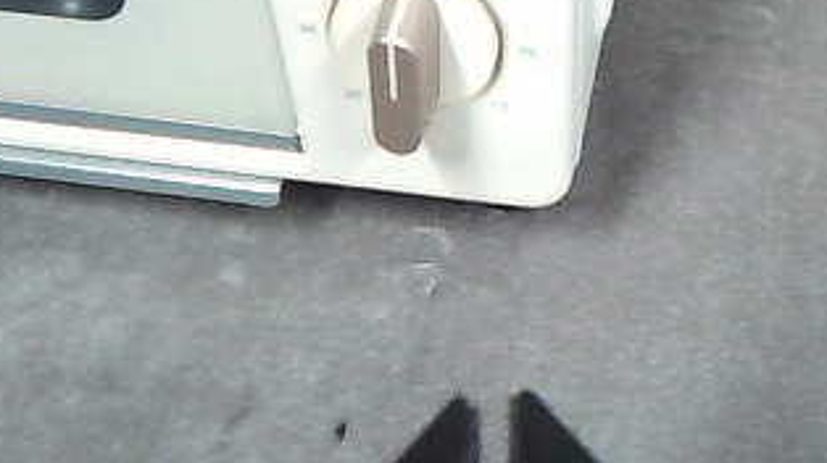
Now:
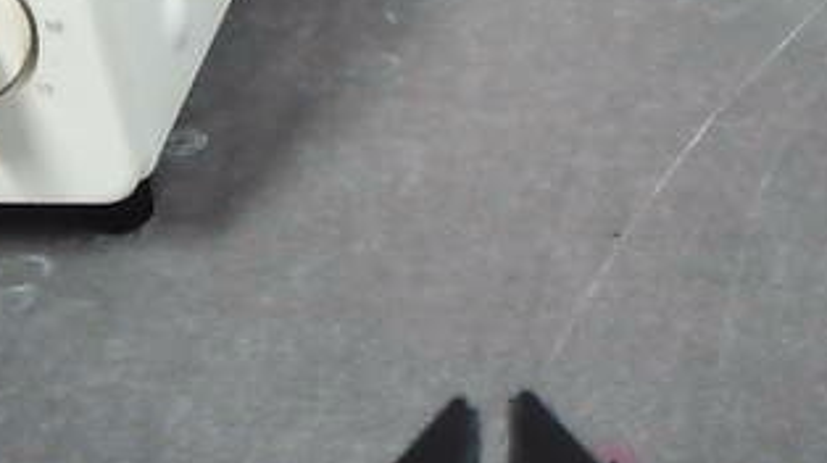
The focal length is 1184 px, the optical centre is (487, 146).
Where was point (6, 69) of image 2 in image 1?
[467, 86]
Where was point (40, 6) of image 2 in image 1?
[517, 31]
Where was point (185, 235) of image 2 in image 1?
[578, 220]
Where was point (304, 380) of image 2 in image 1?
[730, 414]
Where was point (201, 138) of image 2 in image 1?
hidden
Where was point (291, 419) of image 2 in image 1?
[723, 461]
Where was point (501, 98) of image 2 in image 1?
out of view
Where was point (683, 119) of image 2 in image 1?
out of view
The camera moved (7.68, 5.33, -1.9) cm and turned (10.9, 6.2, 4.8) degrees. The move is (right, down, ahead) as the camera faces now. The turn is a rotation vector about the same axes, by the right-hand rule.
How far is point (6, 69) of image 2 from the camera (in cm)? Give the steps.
In image 1: (467, 86)
Lens distortion: small
With the camera's turn undone = (467, 86) rotated by (-10.9, -6.2, -4.8) degrees = (342, 320)
Shift in x = 342 - 6 = 336 px
Pixels from centre = 342 - 487 = -145 px
Depth = (focal length * move right - pixels from centre * move ahead) / shift = (1184 * 7.68 - (-145) * (-1.9)) / 336 = (9093.12 - 275.5) / 336 = 8817.62 / 336 = 26.2 cm
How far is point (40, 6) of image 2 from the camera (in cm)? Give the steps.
In image 1: (517, 31)
Lens distortion: small
With the camera's turn undone = (517, 31) rotated by (-10.9, -6.2, -4.8) degrees = (388, 260)
Shift in x = 388 - 40 = 348 px
Pixels from centre = 388 - 487 = -99 px
Depth = (focal length * move right - pixels from centre * move ahead) / shift = (1184 * 7.68 - (-99) * (-1.9)) / 348 = (9093.12 - 188.1) / 348 = 8905.02 / 348 = 25.6 cm
